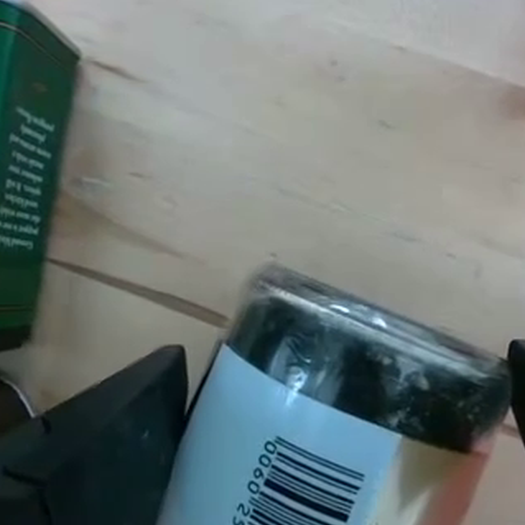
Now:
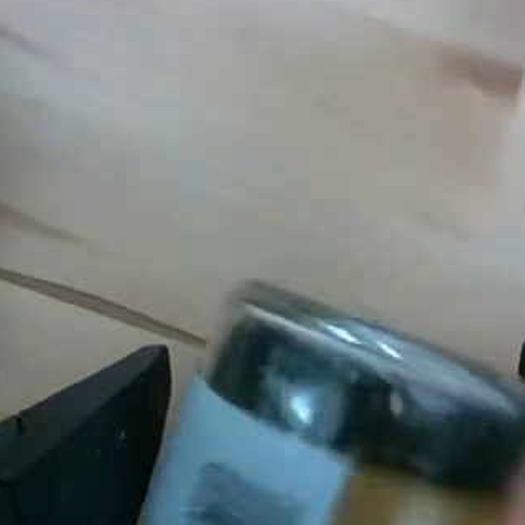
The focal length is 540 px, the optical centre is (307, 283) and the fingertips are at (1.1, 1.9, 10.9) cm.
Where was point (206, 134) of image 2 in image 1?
[287, 158]
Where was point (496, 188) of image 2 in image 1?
out of view
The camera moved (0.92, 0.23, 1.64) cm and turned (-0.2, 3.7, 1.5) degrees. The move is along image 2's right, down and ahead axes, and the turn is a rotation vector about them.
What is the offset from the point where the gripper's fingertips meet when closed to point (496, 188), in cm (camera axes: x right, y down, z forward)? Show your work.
Same point in image 1: out of view, so can't triangulate
Depth ≈ 12.4 cm
Right of the camera = (x - centre x) · depth / focal length = (496 - 307) · 12.4 / 540 = 4.3 cm
Down from the camera = (y - centre y) · depth / focal length = (188 - 283) · 12.4 / 540 = -2.2 cm
Offset = (right, down, depth) - fingertips = (4.3, -2.2, 12.4) - (1.1, 1.9, 10.9) = (3.2, -4.1, 1.5) cm
Is that point where the fingertips would close? no
